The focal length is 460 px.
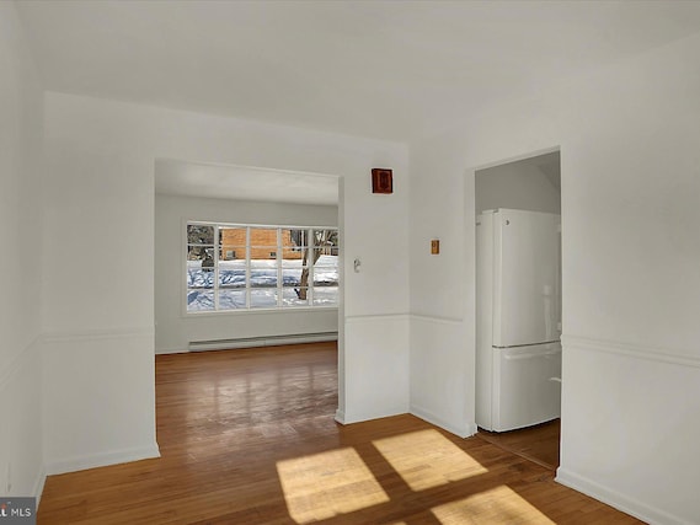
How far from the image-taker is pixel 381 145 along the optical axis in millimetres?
4250

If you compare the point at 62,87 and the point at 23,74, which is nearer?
the point at 23,74

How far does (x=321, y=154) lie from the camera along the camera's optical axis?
3.97m

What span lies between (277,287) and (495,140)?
5665 mm

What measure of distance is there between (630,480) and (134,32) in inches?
139

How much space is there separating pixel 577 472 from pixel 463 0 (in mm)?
2732

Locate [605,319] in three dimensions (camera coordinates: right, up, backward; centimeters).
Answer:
(150, -33, -272)

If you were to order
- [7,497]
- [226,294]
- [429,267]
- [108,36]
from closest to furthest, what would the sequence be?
[7,497]
[108,36]
[429,267]
[226,294]

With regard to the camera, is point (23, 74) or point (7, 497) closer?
point (7, 497)

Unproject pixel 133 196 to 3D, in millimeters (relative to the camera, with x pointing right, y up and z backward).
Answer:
(-1538, 472, -3259)

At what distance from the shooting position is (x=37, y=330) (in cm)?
281

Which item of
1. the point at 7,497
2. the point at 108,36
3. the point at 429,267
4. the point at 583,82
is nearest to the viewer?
the point at 7,497

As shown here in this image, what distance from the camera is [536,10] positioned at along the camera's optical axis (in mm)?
2094

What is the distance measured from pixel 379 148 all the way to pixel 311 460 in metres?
2.69

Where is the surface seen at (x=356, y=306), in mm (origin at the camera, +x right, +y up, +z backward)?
(54, -394, -4106)

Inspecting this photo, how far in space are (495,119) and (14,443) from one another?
349cm

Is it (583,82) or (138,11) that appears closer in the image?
(138,11)

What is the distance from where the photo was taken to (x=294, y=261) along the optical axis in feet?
28.0

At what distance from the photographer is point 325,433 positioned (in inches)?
148

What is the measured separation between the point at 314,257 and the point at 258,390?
3.93m

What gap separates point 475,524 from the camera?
96.1 inches

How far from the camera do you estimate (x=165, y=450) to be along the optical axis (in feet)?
11.2

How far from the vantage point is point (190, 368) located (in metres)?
6.27
